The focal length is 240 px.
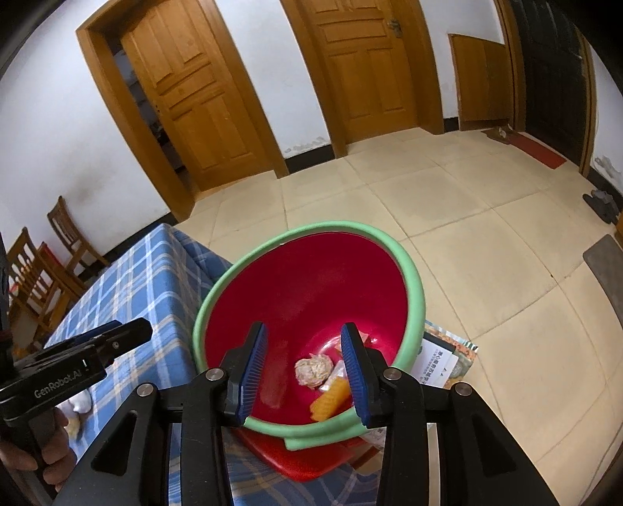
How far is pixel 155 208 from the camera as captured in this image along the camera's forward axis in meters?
1.626

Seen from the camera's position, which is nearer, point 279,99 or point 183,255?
point 183,255

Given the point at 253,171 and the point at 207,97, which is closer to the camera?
the point at 207,97

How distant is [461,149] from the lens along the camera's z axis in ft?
4.232

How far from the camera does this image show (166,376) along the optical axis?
7.11 inches

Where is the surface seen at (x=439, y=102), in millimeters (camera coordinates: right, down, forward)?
(1025, -1265, 1327)

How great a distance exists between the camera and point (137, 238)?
69.39 inches

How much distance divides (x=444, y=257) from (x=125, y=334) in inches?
37.31

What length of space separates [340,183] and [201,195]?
4.284 ft

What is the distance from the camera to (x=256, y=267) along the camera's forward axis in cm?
31.7

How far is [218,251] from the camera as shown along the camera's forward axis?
50.54 inches

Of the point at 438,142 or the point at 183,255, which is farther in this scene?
the point at 438,142

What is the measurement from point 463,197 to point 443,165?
1.172 ft

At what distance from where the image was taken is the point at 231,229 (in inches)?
54.78

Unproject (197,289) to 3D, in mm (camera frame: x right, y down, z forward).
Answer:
(-195, 40, 402)

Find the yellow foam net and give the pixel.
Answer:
[331,399]

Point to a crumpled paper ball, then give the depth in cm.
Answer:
(314, 370), 38.9 cm

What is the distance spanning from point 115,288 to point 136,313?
0.451ft

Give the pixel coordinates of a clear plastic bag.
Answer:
[339,372]

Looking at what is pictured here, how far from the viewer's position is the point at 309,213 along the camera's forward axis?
1248 millimetres
